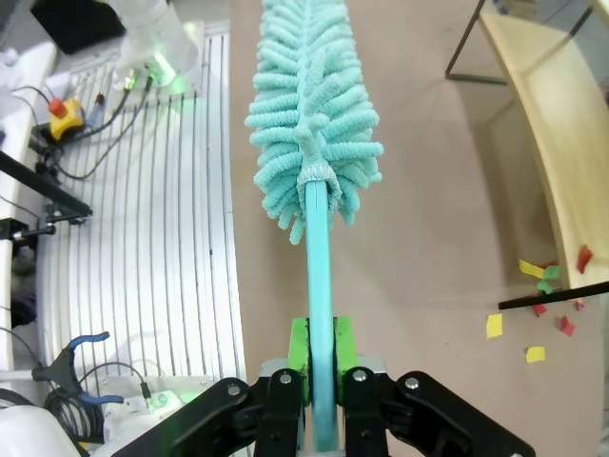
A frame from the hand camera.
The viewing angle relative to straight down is 14°.
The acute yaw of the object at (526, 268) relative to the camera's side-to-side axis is 21°.
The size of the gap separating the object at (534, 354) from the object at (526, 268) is 10.6 centimeters.
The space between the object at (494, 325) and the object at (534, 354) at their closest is 5.5 centimeters.
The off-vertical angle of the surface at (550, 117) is 89°.
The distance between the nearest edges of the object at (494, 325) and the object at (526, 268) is 7.7 centimeters.
